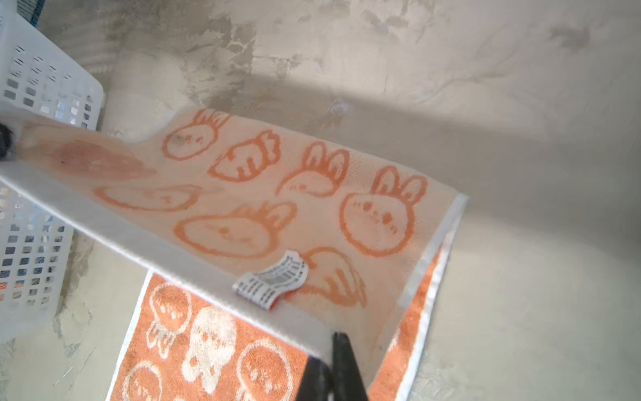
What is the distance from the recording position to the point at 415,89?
213mm

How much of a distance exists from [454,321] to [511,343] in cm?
3.3

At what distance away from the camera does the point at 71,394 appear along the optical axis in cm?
31.1

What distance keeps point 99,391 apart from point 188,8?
0.41 m

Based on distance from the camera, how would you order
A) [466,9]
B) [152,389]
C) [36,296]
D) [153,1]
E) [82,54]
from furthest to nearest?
1. [82,54]
2. [153,1]
3. [36,296]
4. [152,389]
5. [466,9]

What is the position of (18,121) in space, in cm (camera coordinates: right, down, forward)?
(-17.7, -4.4, 16.8)

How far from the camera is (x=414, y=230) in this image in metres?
0.18

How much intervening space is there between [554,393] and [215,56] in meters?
0.38

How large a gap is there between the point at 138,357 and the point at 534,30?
1.414 feet

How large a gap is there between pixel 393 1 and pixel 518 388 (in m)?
0.28

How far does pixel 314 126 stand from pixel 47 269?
33.6 cm

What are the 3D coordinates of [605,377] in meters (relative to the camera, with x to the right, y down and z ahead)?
(0.159, 0.092, 0.148)

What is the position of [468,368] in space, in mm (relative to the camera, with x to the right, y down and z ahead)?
(95, 101, 174)

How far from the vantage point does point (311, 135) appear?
9.51 inches

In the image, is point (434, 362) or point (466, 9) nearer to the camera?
point (434, 362)

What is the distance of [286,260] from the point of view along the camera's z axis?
0.14 metres

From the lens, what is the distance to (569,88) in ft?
0.57

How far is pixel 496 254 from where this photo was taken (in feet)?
0.58

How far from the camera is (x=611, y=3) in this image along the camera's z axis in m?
0.17

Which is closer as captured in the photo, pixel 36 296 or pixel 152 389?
pixel 152 389

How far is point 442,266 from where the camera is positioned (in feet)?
0.61

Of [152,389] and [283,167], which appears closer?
[283,167]

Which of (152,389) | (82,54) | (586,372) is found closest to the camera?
(586,372)
